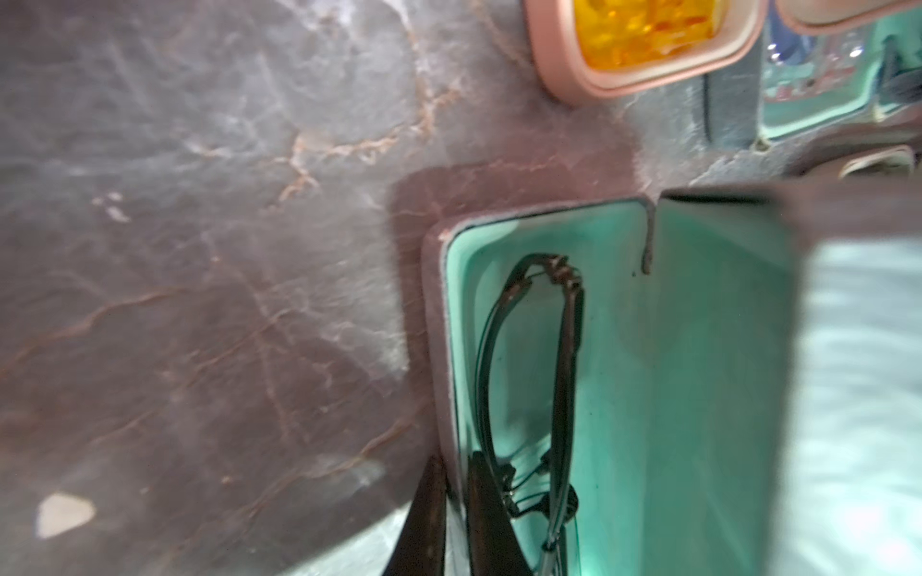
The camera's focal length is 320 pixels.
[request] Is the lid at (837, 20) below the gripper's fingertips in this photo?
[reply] no
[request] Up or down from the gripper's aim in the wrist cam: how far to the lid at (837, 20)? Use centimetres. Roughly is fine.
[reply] up by 11 cm
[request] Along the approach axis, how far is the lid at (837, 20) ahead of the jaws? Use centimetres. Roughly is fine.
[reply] 4 cm
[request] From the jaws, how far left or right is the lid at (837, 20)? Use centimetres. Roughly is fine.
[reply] right by 10 cm
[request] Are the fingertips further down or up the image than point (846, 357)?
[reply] down
